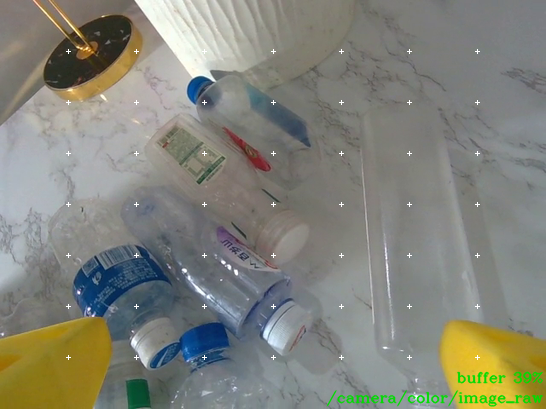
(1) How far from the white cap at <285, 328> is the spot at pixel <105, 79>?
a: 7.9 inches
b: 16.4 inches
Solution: b: 16.4 inches
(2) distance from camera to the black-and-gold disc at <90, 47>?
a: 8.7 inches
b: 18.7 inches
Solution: b: 18.7 inches
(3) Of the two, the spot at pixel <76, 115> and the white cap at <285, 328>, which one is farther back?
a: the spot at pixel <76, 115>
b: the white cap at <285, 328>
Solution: a: the spot at pixel <76, 115>
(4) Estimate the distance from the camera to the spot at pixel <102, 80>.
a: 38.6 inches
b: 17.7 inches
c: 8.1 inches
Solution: b: 17.7 inches
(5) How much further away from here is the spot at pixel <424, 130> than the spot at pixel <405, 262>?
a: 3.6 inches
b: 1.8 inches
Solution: b: 1.8 inches
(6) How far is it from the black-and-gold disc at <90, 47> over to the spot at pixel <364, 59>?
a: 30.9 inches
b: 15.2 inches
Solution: b: 15.2 inches
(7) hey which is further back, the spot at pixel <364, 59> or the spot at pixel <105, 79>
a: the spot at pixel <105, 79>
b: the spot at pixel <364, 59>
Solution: a: the spot at pixel <105, 79>
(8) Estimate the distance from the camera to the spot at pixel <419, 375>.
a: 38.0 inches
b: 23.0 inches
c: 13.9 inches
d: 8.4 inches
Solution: d: 8.4 inches
